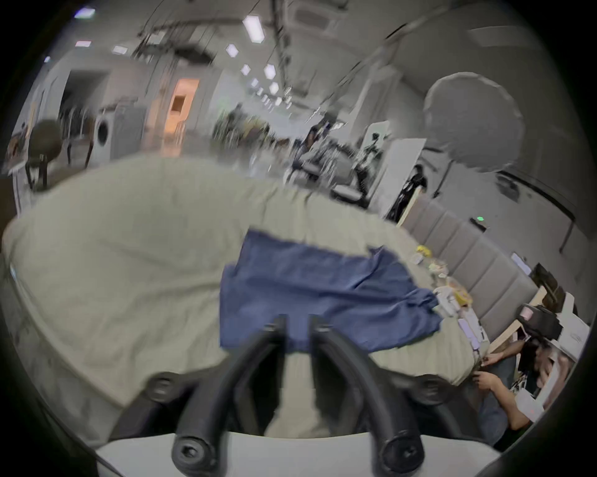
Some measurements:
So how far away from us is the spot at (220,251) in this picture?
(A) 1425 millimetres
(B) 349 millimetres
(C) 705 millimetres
B
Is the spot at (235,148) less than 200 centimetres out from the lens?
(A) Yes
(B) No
B
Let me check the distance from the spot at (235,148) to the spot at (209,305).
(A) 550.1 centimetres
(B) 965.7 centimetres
A
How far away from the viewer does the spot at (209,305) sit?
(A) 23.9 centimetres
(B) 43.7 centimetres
A
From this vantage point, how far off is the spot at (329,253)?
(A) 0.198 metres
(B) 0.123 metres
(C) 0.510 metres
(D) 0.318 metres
C
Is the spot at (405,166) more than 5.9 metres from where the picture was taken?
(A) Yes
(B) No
B
